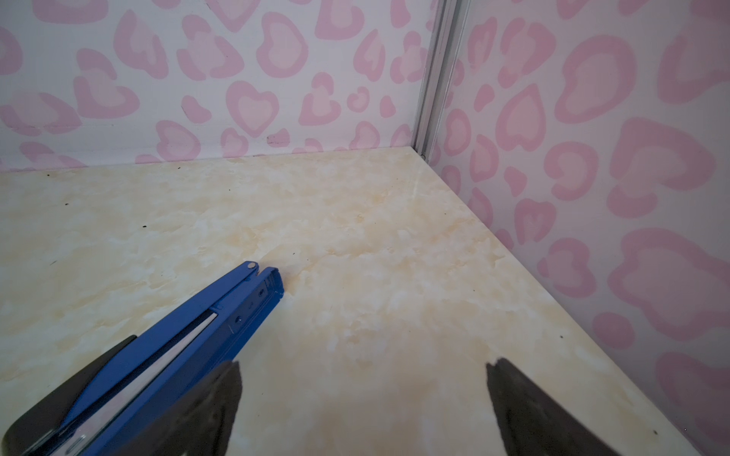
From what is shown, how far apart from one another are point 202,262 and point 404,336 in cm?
19.7

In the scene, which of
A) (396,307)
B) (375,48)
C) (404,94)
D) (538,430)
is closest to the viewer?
(538,430)

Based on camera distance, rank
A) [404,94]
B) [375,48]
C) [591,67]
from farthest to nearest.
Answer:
[404,94] > [375,48] > [591,67]

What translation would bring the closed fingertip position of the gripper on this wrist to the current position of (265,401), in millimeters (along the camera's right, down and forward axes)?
(-63, 56, 73)

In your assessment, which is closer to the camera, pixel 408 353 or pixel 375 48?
pixel 408 353

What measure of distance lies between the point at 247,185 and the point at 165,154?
0.545 feet

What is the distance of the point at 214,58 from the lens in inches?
13.44

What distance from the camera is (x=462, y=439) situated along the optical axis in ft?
0.53

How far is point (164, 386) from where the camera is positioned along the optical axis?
0.465 feet

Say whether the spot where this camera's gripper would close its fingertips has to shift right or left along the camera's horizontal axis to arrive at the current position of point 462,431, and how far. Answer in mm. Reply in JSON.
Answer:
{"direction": "right", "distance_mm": 65}

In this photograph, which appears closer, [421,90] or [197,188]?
[197,188]

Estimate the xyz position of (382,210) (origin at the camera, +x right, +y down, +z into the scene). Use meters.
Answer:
(0.025, -0.021, 0.325)

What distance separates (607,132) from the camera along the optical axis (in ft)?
0.80

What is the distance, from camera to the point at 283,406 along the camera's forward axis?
6.53 inches

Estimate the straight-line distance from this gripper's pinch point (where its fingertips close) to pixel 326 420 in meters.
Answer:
0.10

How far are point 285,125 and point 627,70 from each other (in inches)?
16.19

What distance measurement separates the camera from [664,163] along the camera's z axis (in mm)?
211

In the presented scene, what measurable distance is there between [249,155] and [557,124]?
43.3cm

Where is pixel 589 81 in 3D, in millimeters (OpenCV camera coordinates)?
(225, -138, 253)

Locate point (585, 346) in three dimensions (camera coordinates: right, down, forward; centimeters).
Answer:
(18.7, 9.3, 21.4)

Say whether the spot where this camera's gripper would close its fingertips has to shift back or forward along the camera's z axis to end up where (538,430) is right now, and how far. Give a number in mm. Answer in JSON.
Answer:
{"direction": "back", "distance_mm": 26}

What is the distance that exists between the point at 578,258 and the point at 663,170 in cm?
10.5

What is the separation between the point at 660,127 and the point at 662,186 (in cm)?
4.5

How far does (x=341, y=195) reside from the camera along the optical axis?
34.1 cm

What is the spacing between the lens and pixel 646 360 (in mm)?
237

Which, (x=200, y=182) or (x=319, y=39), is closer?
(x=200, y=182)

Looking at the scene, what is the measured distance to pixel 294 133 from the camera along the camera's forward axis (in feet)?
1.42
